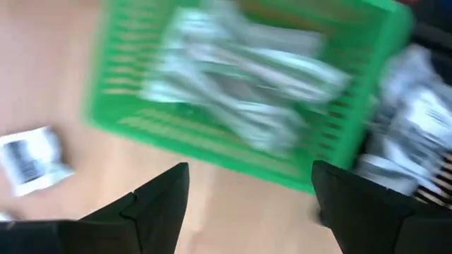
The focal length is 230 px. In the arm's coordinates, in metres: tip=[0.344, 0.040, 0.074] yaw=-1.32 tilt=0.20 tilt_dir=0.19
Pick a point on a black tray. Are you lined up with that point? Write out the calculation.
Black tray: at (414, 134)
Going straight down, the gripper lands at: (243, 152)
Offset right in the image ≈ 0.116 m
Offset up in the image ≈ 0.009 m
Image right, in the arm's axes = (cos(yaw), sin(yaw)) = (cos(-1.32), sin(-1.32)) = (0.248, -0.969)
Image up, in the arm's axes = (-sin(yaw), cos(yaw)) = (0.969, 0.248)
Move = offset right × image right + offset up × image up = 0.116 × (0.248, -0.969) + 0.009 × (0.969, 0.248) = (0.037, -0.110) m
Target = tip + move = (0.344, 0.040) + (0.037, -0.110) = (0.381, -0.070) m
Length of the move = √(0.037² + (-0.110)²) = 0.116 m
Lined up (within 0.02 m)? 0.116 ≥ 0.02, so no
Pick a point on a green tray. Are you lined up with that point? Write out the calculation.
Green tray: at (212, 156)
Going straight down, the gripper lands at: (243, 152)
Offset right in the image ≈ -0.018 m
Offset up in the image ≈ 0.001 m
Image right, in the arm's axes = (cos(yaw), sin(yaw)) = (cos(-1.32), sin(-1.32)) = (0.248, -0.969)
Image up, in the arm's axes = (-sin(yaw), cos(yaw)) = (0.969, 0.248)
Move = offset right × image right + offset up × image up = -0.018 × (0.248, -0.969) + 0.001 × (0.969, 0.248) = (-0.003, 0.018) m
Target = tip + move = (0.344, 0.040) + (-0.003, 0.018) = (0.341, 0.058) m
Length of the move = √((-0.003)² + 0.018²) = 0.018 m
Lined up (within 0.02 m)? 0.018 < 0.02, so yes
